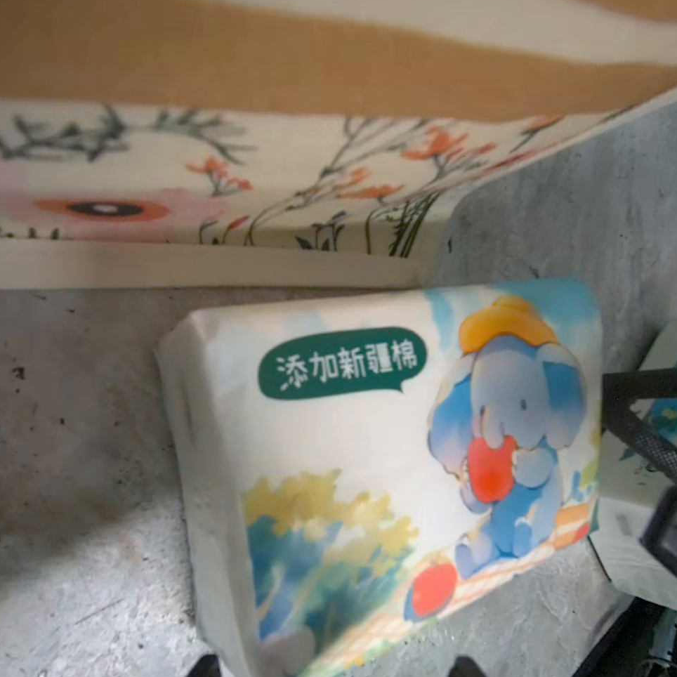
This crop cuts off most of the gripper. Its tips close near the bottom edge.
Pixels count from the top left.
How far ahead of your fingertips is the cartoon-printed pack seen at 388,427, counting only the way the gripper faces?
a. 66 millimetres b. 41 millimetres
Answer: b
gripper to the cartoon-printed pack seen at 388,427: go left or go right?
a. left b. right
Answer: b
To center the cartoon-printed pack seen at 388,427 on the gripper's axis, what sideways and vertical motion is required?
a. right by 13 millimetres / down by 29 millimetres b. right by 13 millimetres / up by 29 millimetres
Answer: b
